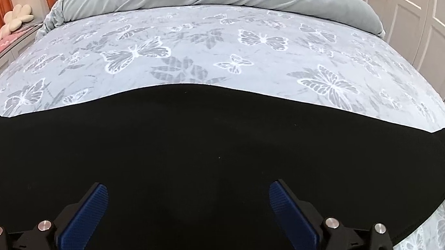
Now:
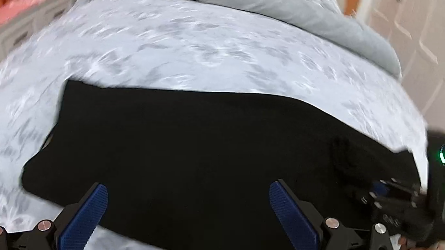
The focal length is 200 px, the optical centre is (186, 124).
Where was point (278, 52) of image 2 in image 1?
[207, 37]
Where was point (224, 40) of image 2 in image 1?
[146, 40]
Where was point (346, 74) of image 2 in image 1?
[306, 40]
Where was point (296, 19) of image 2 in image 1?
out of view
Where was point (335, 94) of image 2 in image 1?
[280, 65]
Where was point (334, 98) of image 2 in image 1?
[277, 69]
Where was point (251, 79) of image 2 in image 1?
[157, 74]
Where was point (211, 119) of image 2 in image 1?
[80, 130]
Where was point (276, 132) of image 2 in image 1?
[151, 130]
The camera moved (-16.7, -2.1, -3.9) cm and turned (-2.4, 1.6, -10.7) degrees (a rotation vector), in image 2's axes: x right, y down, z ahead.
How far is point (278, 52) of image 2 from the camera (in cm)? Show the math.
Same point in image 1: (207, 37)
Lens distortion: too large to triangulate
Depth ≈ 47.3 cm
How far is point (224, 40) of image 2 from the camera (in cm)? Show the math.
Same point in image 1: (146, 40)
Lens distortion: too large to triangulate
Depth ≈ 48.1 cm
